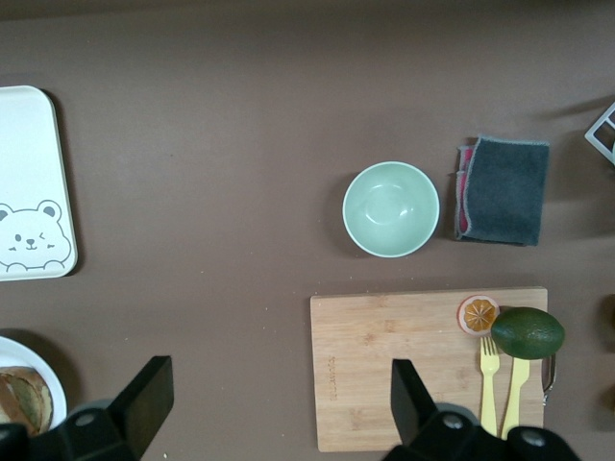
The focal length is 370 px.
Report the depth value at the point at (381,247). Tell me briefly.
=> Maybe 19.2 inches.
Where along the depth axis is the point at (282,364), counting from the camera? Tell me briefly.
=> About 21.6 inches from the camera.
Find out if the point at (149,350) is farther than 40 inches from the camera
=> Nope.
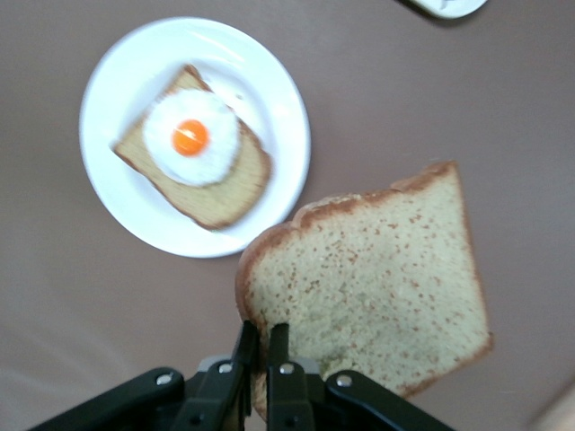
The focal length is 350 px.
Report the depth value at the point at (25,110). Tell me briefly.
=> Maybe 14.7 inches.
Where along the depth axis is the point at (541,392), counting from the camera? Tell me briefly.
=> About 15.1 inches from the camera.
Find out if the point at (317,236) is farther than 9 inches from the camera
=> Nope.
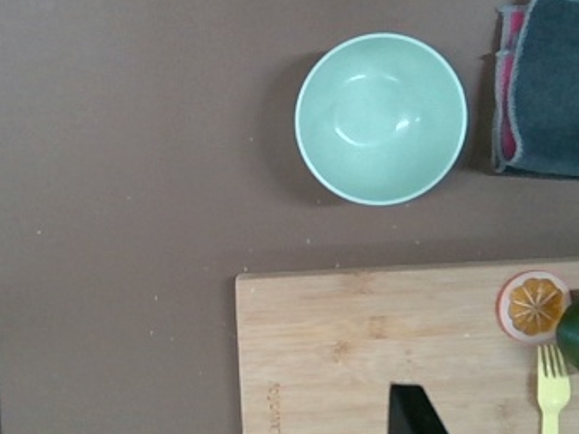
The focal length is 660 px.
Report the depth value at the point at (419,402). Tell me briefly.
=> Maybe 5.6 inches.
Where along the depth axis is the point at (462,342), counting from the camera? Tell me briefly.
=> About 21.4 inches from the camera.
Find out if the point at (58,414) is farther than 40 inches from the camera
=> Nope.
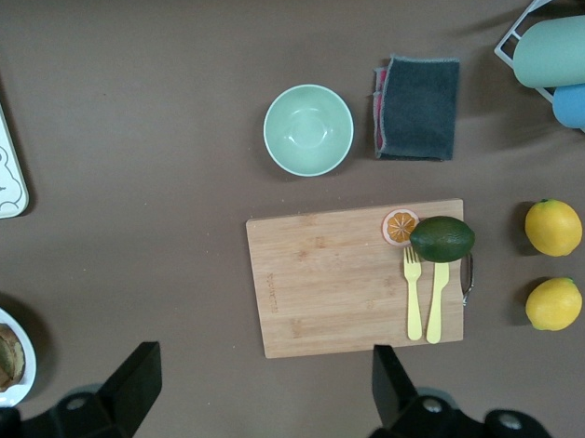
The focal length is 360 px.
Report the depth value at the point at (478,229). Tell me briefly.
=> Maybe 21.9 inches.
Where along the depth axis is the point at (370,370), counting from the camera? Tell me briefly.
=> About 24.2 inches from the camera.
Find out if the point at (165,344) is farther than 13 inches from the camera
=> Yep.
